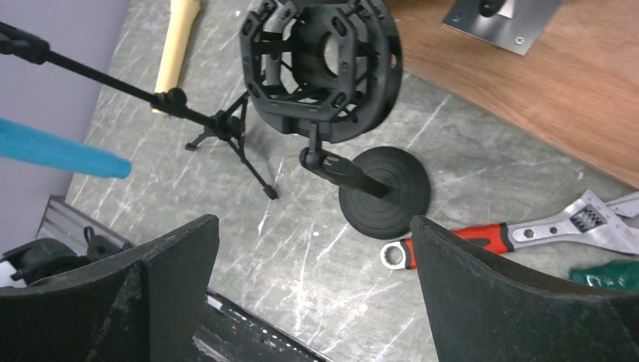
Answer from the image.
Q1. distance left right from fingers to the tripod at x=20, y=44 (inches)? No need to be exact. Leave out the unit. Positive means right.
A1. -9

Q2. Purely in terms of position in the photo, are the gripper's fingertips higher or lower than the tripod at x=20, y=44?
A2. lower

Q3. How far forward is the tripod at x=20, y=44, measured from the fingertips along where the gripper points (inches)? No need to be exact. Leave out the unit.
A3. 6

